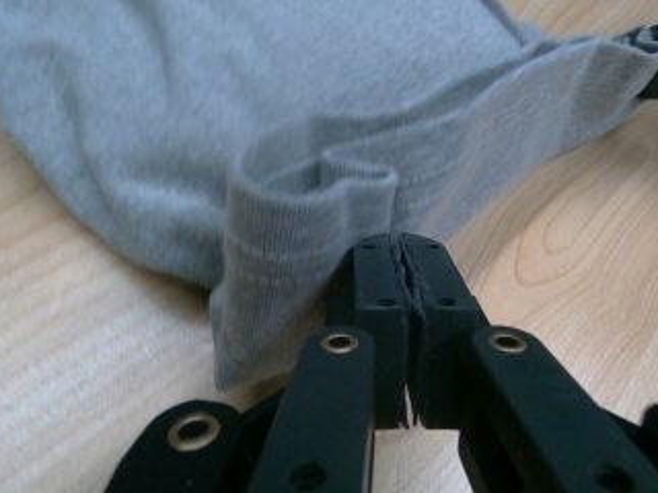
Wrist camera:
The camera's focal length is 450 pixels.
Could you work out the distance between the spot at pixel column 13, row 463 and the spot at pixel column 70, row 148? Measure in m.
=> approx. 0.075 meters
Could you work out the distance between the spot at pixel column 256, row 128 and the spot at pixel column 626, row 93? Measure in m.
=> approx. 0.159 meters
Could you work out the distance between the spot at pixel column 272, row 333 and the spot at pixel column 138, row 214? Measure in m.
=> approx. 0.040 meters
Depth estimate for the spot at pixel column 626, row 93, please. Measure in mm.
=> approx. 180 millimeters
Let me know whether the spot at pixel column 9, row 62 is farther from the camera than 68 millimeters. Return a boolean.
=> true
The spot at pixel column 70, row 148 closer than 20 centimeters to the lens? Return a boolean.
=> true
